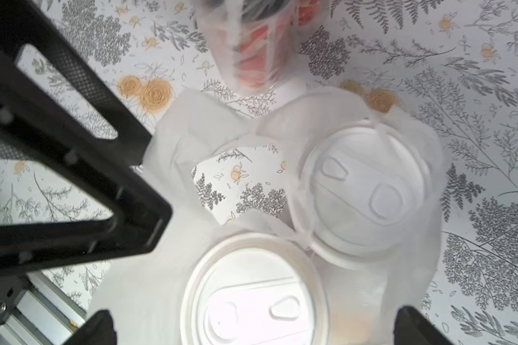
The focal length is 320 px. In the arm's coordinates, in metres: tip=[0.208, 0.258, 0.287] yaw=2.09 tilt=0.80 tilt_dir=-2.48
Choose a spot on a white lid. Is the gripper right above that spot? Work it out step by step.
White lid: pixel (254, 305)
Spot straight below the gripper: (275, 293)
Offset right in the image ~ -0.012 m
Offset up in the image ~ -0.006 m
Image right, in the arm's axes = (cos(yaw), sin(yaw)) = (cos(2.09), sin(2.09)) = (-0.496, 0.868)
Image up, in the arm's axes = (-sin(yaw), cos(yaw)) = (-0.868, -0.496)
Move = offset right * image right + offset up * image up = -0.012 * (-0.496, 0.868) + (-0.006) * (-0.868, -0.496) = (0.011, -0.007) m
Goal = tip + move = (0.208, 0.258) + (0.011, -0.007) = (0.219, 0.251) m
Length of the move = sqrt(0.011**2 + (-0.007)**2) = 0.013 m
Lined up (within 0.02 m)? 0.013 < 0.02, so yes
